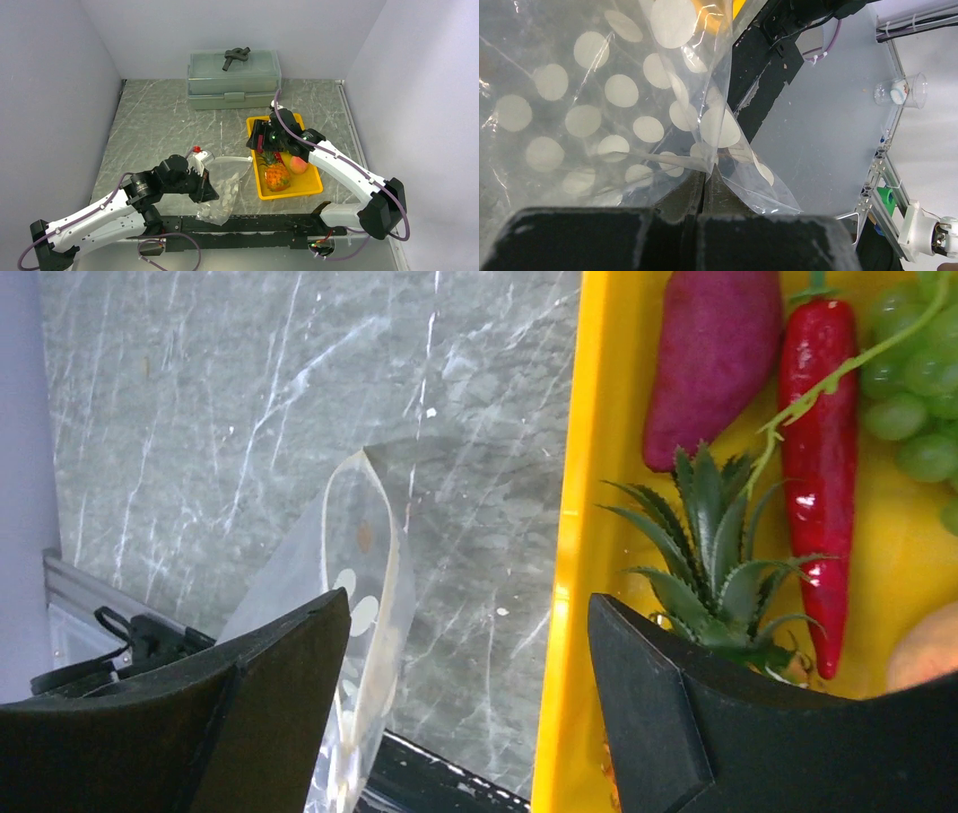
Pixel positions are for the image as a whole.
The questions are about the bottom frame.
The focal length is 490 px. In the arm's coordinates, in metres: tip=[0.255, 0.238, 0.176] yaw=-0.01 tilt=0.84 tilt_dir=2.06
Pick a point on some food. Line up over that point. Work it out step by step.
Food: pixel (711, 361)
Going straight down, the gripper lands at: (575, 548)
Offset right in the image ≈ 0.055 m
Offset up in the image ≈ 0.085 m
Image right, in the arm's axes = (cos(yaw), sin(yaw)) = (cos(-0.01), sin(-0.01)) = (1.000, -0.010)
Image up, in the arm's axes = (-sin(yaw), cos(yaw)) = (0.010, 1.000)
Move = offset right · image right + offset up · image up = 0.055 · (1.000, -0.010) + 0.085 · (0.010, 1.000) = (0.056, 0.084) m
New position = tip + move = (0.255, 0.238) + (0.056, 0.084) = (0.311, 0.322) m
Distance to move = √(0.056² + 0.084²) = 0.101 m
Lined up already (within 0.02 m)? 0.101 ≥ 0.02, so no
